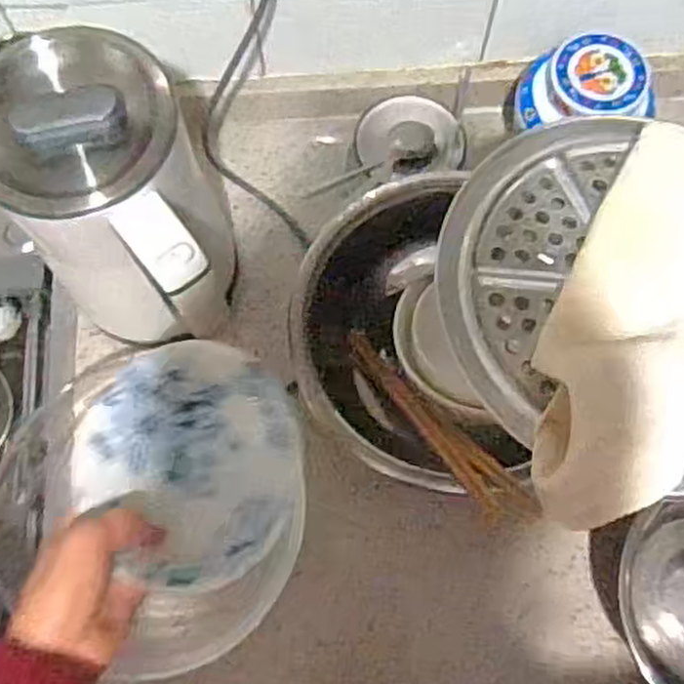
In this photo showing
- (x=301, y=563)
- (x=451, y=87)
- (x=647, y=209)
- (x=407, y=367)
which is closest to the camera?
(x=647, y=209)

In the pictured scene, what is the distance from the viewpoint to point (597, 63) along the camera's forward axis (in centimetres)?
62.0

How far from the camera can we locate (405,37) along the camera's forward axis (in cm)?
69.0

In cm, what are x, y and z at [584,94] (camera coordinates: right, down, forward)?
(19.6, -19.9, 61.5)

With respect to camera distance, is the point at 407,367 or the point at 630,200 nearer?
the point at 630,200

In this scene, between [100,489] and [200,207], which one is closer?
[100,489]

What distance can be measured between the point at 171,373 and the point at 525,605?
1.169ft

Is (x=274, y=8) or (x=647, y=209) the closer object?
(x=647, y=209)

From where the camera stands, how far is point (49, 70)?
46.4cm

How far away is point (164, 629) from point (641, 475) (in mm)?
399

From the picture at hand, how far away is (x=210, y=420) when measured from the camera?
47.3 cm

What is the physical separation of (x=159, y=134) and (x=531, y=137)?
0.749ft

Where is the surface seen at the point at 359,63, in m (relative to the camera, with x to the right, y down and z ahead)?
(0.016, -0.259, 0.714)

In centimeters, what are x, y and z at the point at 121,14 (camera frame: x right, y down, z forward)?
(-18.5, -27.4, 64.6)

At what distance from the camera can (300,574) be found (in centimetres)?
62.7

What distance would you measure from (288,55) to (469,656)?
0.545m

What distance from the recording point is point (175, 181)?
20.87 inches

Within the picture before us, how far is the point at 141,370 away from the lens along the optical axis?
0.446 m

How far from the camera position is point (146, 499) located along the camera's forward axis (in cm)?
45.7

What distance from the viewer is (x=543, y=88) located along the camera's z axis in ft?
2.085

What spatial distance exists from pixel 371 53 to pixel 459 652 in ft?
1.740

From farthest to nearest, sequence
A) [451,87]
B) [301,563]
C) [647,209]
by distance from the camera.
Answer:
1. [451,87]
2. [301,563]
3. [647,209]

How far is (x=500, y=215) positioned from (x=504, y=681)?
37.5cm
